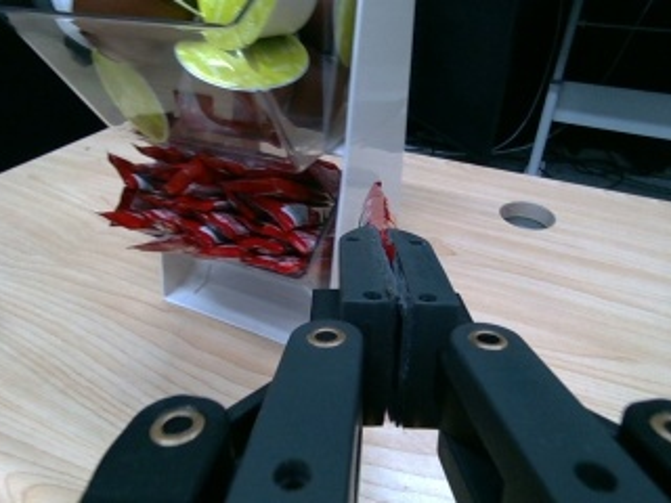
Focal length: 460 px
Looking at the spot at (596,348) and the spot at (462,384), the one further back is the spot at (596,348).
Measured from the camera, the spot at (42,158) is 0.553 m away.
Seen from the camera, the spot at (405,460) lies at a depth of 0.234 m.
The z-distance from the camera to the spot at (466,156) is 1.696 m.
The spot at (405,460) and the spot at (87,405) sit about 0.186 m from each other.
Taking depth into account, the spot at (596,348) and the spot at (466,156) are 1.503 m apart.
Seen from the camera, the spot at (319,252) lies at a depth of 0.251 m.
